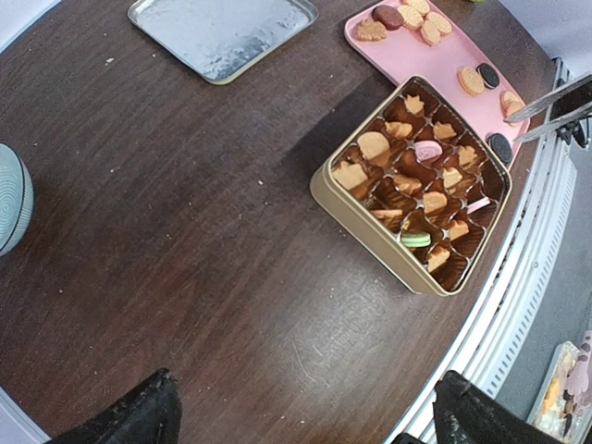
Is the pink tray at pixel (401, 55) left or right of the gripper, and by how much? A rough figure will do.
Approximately 13 centimeters right.
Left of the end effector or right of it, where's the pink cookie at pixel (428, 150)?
Right, as far as I can tell.
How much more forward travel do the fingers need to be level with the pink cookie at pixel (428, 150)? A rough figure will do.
Approximately 25 centimeters.
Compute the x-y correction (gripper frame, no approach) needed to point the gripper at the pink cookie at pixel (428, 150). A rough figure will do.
It's 13 centimeters right and 4 centimeters up.
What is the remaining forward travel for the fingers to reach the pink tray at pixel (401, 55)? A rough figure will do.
Approximately 37 centimeters.
